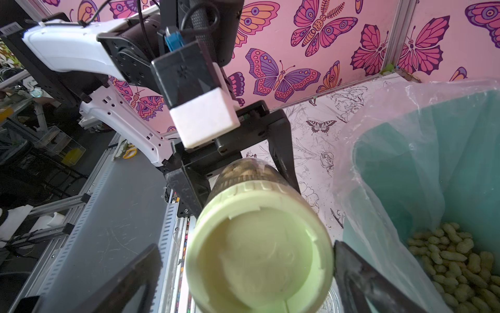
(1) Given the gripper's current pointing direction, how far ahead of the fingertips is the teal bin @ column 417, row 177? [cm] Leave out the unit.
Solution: 12.7
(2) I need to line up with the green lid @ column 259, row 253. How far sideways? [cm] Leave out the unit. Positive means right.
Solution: 0.7
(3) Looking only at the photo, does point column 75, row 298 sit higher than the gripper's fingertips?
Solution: no
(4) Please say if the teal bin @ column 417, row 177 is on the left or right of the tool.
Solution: right
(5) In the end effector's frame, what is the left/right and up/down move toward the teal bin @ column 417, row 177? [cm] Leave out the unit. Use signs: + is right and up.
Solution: [21.8, -3.8]
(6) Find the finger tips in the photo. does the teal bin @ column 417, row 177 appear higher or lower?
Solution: higher
